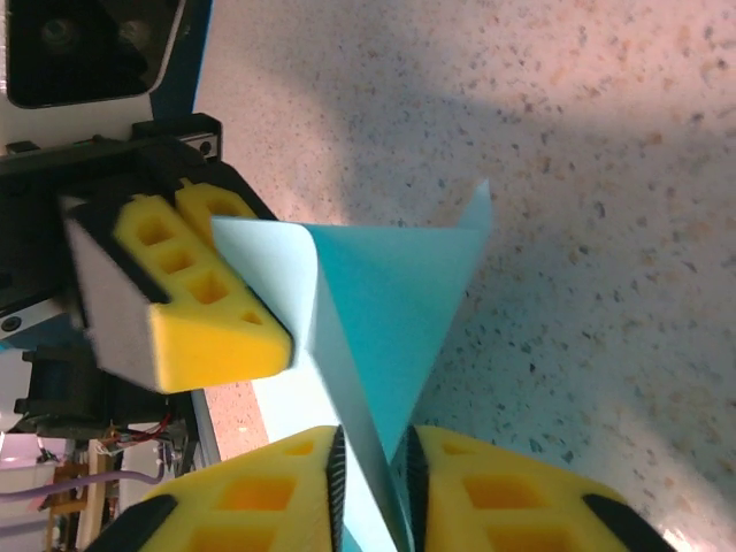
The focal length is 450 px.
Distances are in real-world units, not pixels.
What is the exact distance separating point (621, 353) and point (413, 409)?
78 mm

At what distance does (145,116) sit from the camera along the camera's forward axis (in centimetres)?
16.2

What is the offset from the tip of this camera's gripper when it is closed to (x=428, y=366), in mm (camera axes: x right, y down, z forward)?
(19, -5, 63)

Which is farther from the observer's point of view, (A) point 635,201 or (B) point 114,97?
(B) point 114,97

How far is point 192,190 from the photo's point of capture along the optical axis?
0.144 metres

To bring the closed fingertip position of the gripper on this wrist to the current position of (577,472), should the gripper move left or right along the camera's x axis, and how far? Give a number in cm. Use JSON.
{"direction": "right", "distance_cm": 5.1}

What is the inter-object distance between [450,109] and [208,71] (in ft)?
1.576

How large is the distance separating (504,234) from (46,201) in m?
0.137

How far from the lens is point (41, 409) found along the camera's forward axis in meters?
0.401

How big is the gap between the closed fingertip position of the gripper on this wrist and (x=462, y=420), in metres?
0.062

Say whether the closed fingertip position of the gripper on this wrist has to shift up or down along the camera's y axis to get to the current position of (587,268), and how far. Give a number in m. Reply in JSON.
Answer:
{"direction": "up", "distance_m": 0.038}

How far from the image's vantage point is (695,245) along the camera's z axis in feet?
0.312

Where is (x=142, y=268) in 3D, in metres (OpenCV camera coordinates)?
(-0.061, -0.003, 0.120)

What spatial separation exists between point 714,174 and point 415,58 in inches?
5.04

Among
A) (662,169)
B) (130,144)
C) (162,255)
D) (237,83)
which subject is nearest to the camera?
(662,169)

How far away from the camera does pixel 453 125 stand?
0.533 feet

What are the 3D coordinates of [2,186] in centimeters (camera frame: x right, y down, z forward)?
(-9.7, -2.5, 11.8)

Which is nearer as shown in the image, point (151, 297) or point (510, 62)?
point (151, 297)

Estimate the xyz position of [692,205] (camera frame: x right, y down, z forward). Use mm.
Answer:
(70, -16, 96)

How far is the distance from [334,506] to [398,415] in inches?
3.28

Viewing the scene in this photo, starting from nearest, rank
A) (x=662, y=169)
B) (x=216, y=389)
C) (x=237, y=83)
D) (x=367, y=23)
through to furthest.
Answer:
(x=662, y=169), (x=367, y=23), (x=216, y=389), (x=237, y=83)

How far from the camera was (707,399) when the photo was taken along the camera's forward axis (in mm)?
91

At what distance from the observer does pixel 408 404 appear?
157mm

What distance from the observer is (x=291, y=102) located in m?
0.300

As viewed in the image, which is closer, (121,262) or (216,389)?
(121,262)

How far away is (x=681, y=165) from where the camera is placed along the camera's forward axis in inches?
3.88

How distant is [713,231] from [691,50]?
0.041 m
